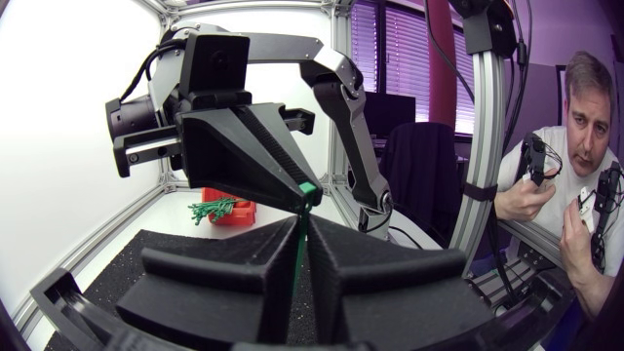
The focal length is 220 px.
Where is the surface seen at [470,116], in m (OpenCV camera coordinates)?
(2.591, -0.659, 2.659)

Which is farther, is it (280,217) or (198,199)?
(198,199)

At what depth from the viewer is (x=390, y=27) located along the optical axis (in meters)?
2.354

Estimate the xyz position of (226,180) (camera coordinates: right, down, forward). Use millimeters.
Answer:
(-47, 14, 131)

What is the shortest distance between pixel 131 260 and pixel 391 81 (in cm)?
293.2

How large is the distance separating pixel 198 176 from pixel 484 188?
0.265 metres

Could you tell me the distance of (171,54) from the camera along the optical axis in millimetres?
179

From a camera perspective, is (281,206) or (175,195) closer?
(281,206)

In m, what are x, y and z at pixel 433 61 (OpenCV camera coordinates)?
(1.467, -1.093, 2.001)

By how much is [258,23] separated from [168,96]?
0.727 metres

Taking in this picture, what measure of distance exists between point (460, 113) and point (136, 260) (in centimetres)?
368.2

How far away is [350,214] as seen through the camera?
0.608 metres

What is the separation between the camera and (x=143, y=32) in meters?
0.560

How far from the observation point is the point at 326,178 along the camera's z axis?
0.876m

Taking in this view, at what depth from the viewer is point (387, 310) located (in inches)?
1.26

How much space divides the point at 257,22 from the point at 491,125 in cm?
84.9

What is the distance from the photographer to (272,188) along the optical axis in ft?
0.355

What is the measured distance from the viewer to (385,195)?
0.462 meters

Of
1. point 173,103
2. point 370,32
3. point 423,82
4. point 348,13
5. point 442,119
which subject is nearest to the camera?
point 173,103

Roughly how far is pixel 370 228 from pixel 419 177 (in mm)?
752

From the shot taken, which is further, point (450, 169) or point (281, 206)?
point (450, 169)

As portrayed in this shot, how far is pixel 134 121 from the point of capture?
6.66 inches

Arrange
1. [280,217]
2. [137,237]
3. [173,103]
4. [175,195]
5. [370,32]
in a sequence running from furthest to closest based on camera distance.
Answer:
[370,32]
[175,195]
[280,217]
[137,237]
[173,103]
